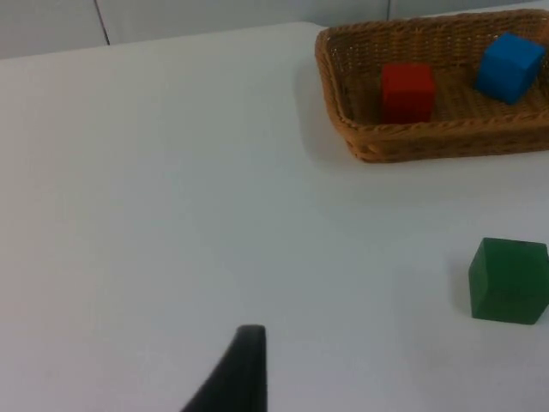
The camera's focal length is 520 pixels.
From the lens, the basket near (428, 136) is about 0.495m away.
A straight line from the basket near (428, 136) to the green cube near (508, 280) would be 0.156m long.
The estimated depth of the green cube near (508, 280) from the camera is 0.407m.
